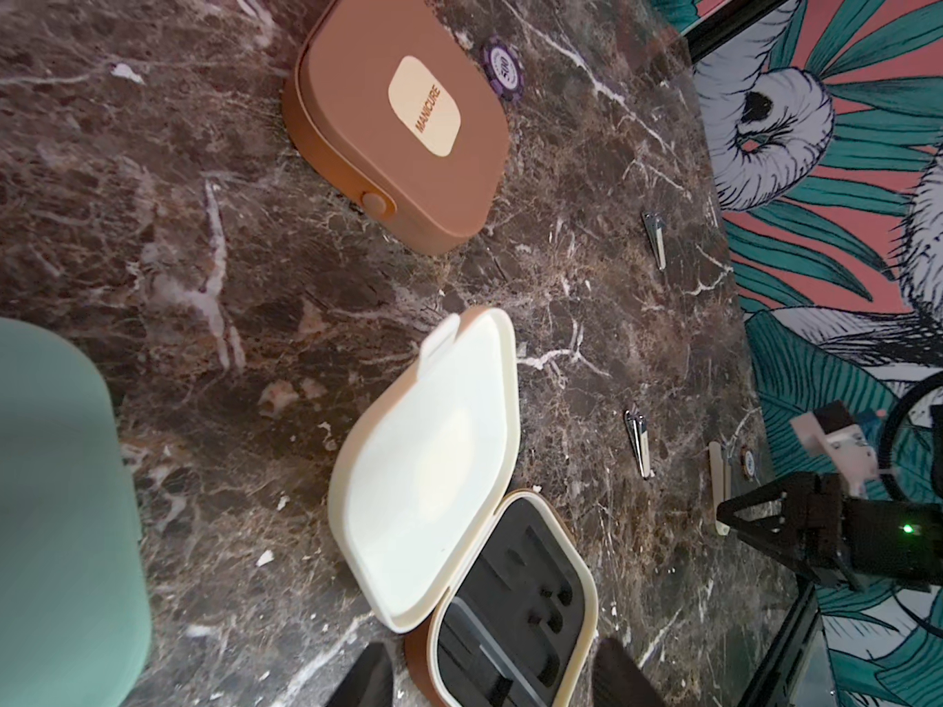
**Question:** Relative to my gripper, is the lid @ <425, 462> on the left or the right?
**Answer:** Left.

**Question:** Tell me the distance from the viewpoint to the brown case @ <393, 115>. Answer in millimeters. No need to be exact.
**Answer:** 218 millimeters.

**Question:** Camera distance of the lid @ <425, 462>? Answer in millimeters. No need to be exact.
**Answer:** 170 millimeters.

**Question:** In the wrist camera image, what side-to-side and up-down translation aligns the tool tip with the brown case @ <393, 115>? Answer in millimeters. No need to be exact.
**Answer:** Left by 45 millimeters and up by 102 millimeters.

